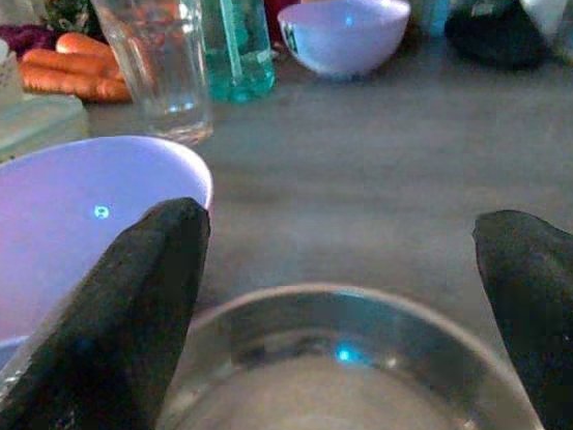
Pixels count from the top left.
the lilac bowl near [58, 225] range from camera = 0.223 metres
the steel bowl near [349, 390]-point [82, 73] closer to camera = The steel bowl near [349, 390]
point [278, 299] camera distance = 0.175 metres
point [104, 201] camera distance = 0.227 metres
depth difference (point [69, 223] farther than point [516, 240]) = 0.144 metres
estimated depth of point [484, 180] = 0.276 metres
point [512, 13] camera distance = 0.407 metres
